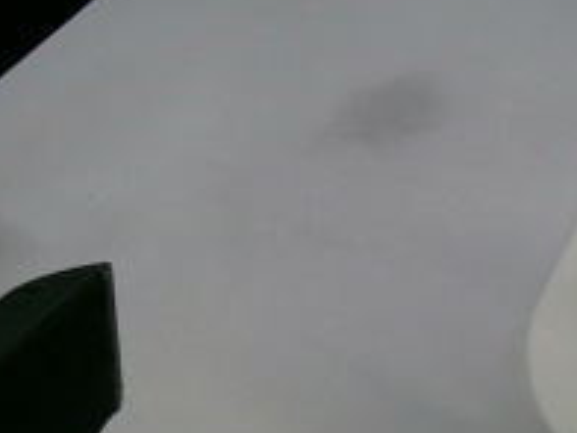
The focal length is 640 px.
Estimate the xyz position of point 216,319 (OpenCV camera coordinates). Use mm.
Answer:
(-32, 47, 292)

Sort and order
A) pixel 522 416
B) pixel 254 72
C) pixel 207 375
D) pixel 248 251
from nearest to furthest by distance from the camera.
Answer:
pixel 522 416, pixel 207 375, pixel 248 251, pixel 254 72

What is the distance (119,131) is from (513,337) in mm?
314

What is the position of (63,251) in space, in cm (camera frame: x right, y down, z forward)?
(-12.7, 2.0, 38.0)

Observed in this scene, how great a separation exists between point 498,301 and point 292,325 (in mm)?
86

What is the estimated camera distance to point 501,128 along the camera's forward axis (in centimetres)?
29.2

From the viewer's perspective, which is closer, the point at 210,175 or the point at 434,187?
the point at 434,187

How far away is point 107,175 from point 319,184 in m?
0.158

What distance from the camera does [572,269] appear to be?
0.196 meters

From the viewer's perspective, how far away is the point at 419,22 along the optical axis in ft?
1.251

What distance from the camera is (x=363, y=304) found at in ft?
0.854

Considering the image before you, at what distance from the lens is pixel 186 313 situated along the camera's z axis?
30.2 centimetres

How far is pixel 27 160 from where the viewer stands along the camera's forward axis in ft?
1.556

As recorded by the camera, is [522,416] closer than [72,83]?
Yes

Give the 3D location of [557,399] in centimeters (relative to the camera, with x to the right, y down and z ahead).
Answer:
(7.6, 5.1, 17.1)

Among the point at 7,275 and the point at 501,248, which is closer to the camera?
the point at 501,248

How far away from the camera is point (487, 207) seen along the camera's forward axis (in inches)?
10.46

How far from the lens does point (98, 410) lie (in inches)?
3.45

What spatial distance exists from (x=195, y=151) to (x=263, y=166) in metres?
0.058

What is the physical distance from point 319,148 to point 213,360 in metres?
0.127

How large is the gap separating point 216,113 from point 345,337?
0.204 meters

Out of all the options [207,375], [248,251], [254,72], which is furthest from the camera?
[254,72]

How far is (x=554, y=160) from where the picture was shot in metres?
0.266
